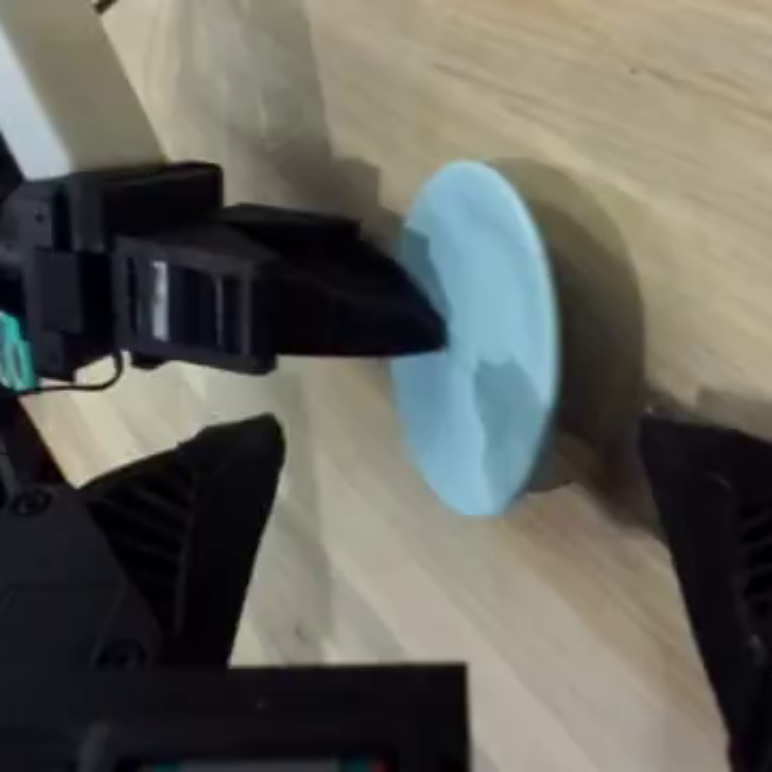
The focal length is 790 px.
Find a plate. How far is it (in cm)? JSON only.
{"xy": [479, 322], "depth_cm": 25.5}
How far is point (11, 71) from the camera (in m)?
0.249
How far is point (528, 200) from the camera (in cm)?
25.4
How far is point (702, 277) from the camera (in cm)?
21.4
